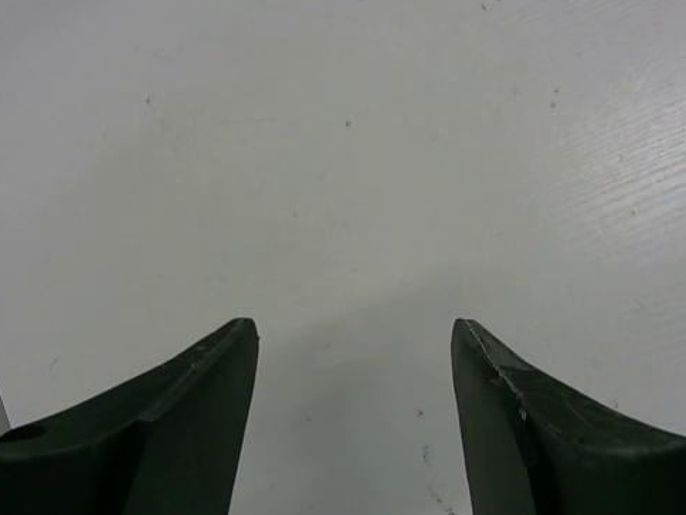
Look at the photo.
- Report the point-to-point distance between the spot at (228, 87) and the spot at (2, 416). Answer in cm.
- 28.9 cm
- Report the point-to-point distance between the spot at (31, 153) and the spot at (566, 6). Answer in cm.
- 32.4 cm
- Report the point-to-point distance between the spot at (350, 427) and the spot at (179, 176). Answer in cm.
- 17.1 cm
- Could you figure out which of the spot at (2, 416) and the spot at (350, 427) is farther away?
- the spot at (2, 416)
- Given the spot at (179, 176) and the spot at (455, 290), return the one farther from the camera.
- the spot at (179, 176)
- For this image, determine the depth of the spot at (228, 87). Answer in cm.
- 31.4 cm
